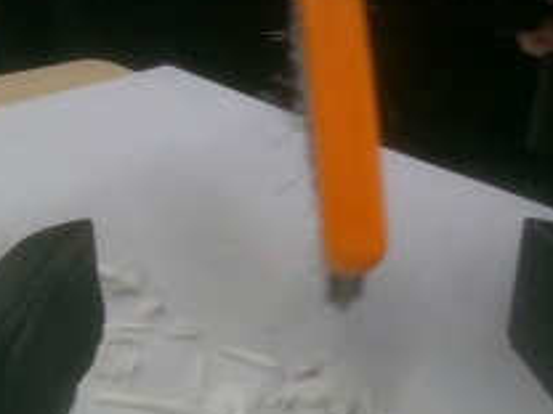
The scraps seen at 219,399 are at a depth of 241 millimeters.
The estimated depth of pixel 81,343 from the camera is 85 millimeters.
The estimated depth of pixel 78,346 from the camera is 83 millimeters.
The distance between the camera and pixel 1,197 comes out to 338 millimeters.
Checking pixel 227,131 against pixel 176,364, the farther from the camera turns out to be pixel 227,131.
